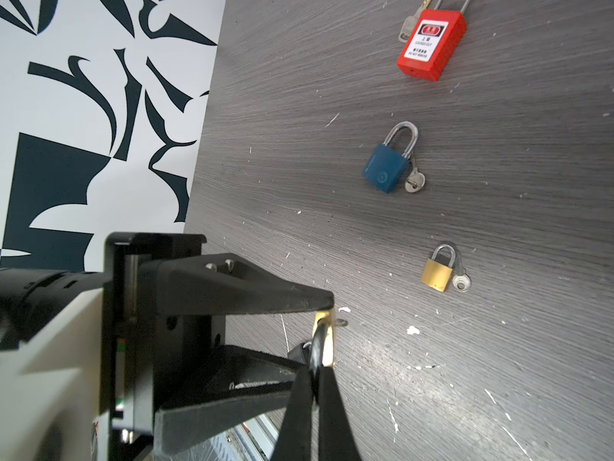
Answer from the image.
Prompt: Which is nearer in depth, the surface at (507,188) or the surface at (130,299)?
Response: The surface at (130,299).

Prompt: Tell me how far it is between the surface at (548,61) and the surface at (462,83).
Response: 5.5 centimetres.

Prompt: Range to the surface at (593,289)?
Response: 15.1 centimetres.

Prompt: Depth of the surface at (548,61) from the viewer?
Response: 17.9 centimetres.

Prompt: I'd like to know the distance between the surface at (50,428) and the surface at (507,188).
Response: 25.2 centimetres.

